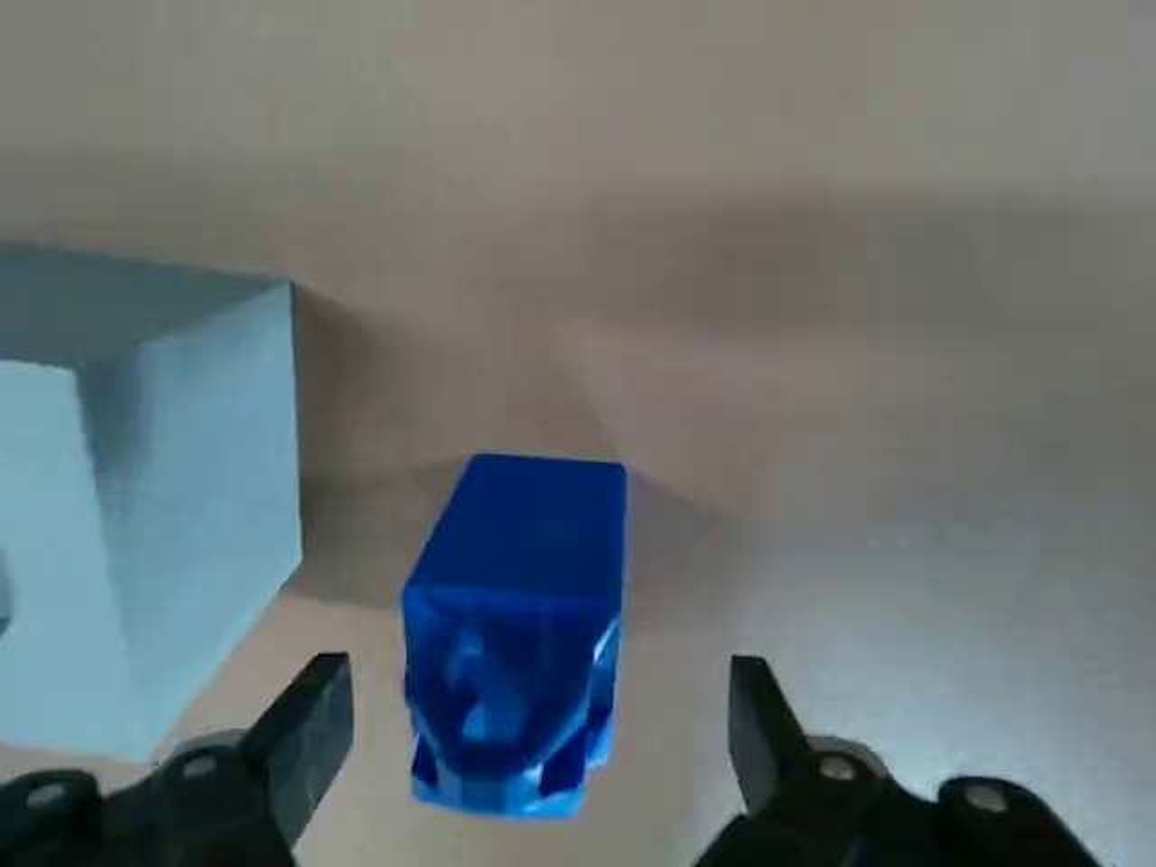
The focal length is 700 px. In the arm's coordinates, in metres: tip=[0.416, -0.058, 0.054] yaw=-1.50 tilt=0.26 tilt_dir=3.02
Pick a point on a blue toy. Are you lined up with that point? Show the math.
Blue toy: pixel (513, 624)
Going straight down, the gripper lands at: (544, 670)
Offset right in the picture ≈ -0.003 m
Offset up in the picture ≈ 0.022 m
Picture right, in the arm's axes = (cos(yaw), sin(yaw)) = (cos(-1.50), sin(-1.50)) = (0.071, -0.997)
Picture up, in the arm's axes = (-sin(yaw), cos(yaw)) = (0.997, 0.071)
Move = offset right · picture right + offset up · picture up = -0.003 · (0.071, -0.997) + 0.022 · (0.997, 0.071) = (0.022, 0.005) m
Target = tip + move = (0.416, -0.058) + (0.022, 0.005) = (0.438, -0.053) m
Distance to move = √(0.022² + 0.005²) = 0.023 m
Lined up (within 0.02 m)? 0.023 ≥ 0.02, so no
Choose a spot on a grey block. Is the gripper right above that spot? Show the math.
Grey block: pixel (136, 506)
Going straight down, the gripper lands at: (544, 670)
Offset right in the picture ≈ -0.077 m
Offset up in the picture ≈ 0.045 m
Picture right, in the arm's axes = (cos(yaw), sin(yaw)) = (cos(-1.50), sin(-1.50)) = (0.071, -0.997)
Picture up, in the arm's axes = (-sin(yaw), cos(yaw)) = (0.997, 0.071)
Move = offset right · picture right + offset up · picture up = -0.077 · (0.071, -0.997) + 0.045 · (0.997, 0.071) = (0.039, 0.080) m
Target = tip + move = (0.416, -0.058) + (0.039, 0.080) = (0.455, 0.022) m
Distance to move = √(0.039² + 0.080²) = 0.089 m
Lined up (within 0.02 m)? 0.089 ≥ 0.02, so no
